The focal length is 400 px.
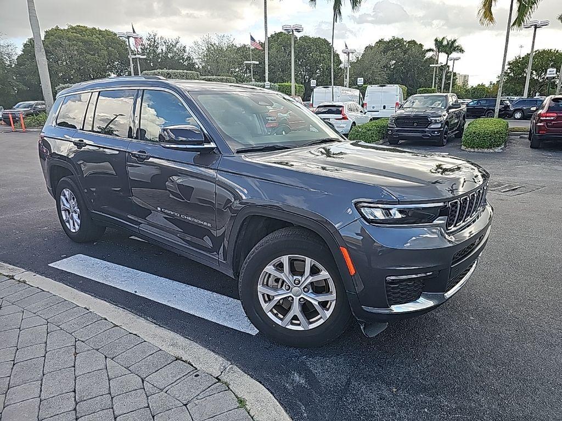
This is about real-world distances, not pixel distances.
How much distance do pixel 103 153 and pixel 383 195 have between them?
118 inches

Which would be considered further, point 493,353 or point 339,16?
point 339,16

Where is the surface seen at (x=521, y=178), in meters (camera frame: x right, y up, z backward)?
(5.26, 0.70, -8.71)

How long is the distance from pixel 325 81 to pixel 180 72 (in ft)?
111

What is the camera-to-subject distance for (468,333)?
9.89 ft

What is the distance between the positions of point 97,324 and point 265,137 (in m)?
2.01

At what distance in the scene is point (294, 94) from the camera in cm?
3145

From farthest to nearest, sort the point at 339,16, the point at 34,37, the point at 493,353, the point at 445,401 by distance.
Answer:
the point at 339,16 → the point at 34,37 → the point at 493,353 → the point at 445,401

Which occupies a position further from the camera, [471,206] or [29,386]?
[471,206]

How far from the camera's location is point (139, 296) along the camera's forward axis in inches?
142

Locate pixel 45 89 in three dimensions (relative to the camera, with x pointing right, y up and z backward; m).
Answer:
(-13.03, 6.73, -22.08)

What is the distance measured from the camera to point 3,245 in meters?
4.92

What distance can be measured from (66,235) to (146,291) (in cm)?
222

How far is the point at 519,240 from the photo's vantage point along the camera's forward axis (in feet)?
16.0

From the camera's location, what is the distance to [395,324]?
3.18 m

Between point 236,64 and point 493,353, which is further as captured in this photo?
point 236,64

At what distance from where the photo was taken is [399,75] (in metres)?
56.2

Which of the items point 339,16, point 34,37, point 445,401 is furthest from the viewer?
point 339,16

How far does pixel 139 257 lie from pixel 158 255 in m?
0.20

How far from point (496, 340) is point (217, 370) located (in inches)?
79.7

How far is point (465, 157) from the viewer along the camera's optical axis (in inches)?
454

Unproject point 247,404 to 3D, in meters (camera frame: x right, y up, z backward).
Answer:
(-0.18, -1.08, -2.22)

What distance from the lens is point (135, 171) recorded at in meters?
3.75
